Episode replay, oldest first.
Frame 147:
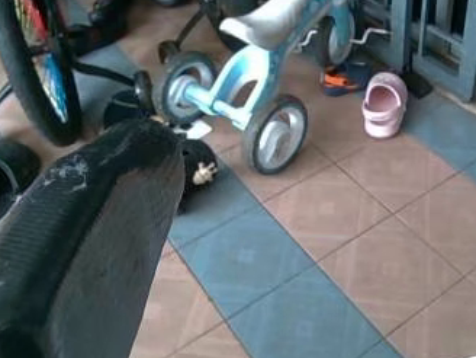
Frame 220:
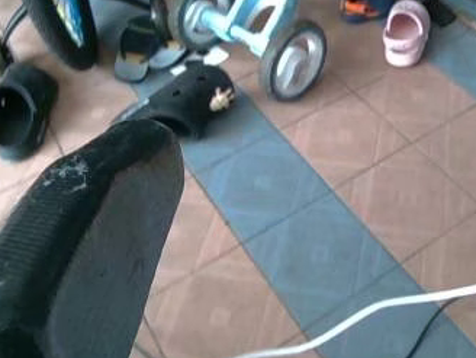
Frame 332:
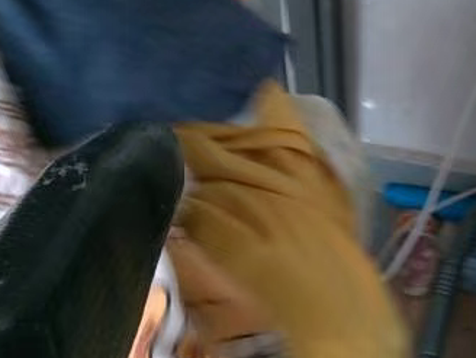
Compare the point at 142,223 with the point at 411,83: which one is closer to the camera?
the point at 142,223
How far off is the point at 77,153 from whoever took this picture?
8.6 cm
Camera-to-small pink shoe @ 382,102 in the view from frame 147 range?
133.9 cm
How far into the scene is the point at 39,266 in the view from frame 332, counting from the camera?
6.7 cm
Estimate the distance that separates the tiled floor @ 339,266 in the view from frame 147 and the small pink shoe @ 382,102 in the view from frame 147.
43.8 cm
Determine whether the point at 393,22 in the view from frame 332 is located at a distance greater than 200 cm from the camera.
no
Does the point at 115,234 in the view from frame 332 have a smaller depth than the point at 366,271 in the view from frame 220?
yes
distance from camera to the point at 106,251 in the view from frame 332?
7.6 cm
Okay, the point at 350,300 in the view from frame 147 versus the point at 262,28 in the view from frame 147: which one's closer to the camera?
the point at 350,300 in the view from frame 147
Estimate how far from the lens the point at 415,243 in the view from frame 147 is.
110.5 cm
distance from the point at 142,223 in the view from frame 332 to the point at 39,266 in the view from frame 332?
2.3 cm
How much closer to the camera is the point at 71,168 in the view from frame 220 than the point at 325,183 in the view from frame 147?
116.4 cm
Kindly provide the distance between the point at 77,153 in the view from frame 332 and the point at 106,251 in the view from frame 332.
1.7 cm
